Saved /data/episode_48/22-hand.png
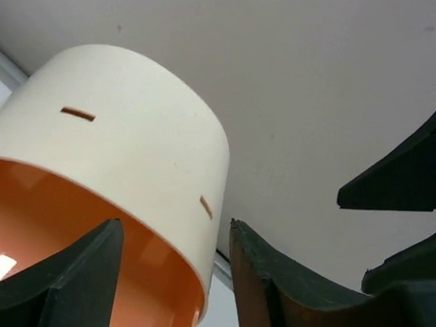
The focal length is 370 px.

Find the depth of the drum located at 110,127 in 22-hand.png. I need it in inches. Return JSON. {"estimate_in": 9.6}
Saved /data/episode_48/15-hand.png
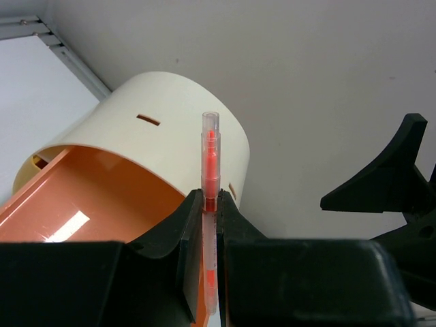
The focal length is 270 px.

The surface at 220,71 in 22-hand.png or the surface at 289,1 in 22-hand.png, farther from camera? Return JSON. {"estimate": "surface at 220,71 in 22-hand.png"}
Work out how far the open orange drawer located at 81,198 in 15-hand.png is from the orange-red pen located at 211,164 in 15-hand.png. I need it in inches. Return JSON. {"estimate_in": 6.2}
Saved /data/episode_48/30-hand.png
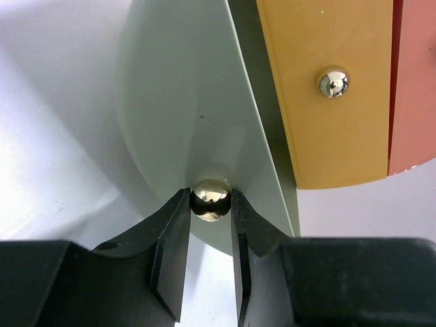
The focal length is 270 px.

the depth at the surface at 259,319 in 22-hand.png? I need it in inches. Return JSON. {"estimate_in": 3.5}
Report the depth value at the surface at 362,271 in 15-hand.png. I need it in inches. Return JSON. {"estimate_in": 1.2}
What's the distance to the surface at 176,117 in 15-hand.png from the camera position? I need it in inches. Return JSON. {"estimate_in": 10.7}
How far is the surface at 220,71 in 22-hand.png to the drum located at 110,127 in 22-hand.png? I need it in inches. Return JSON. {"estimate_in": 11.1}
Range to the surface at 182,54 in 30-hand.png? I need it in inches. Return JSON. {"estimate_in": 4.1}
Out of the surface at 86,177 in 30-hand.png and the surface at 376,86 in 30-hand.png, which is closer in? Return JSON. {"estimate": "surface at 86,177 in 30-hand.png"}
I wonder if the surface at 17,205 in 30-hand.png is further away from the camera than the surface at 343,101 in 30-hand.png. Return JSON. {"estimate": false}
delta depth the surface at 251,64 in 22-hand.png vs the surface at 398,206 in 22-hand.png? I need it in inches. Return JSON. {"estimate_in": 9.0}
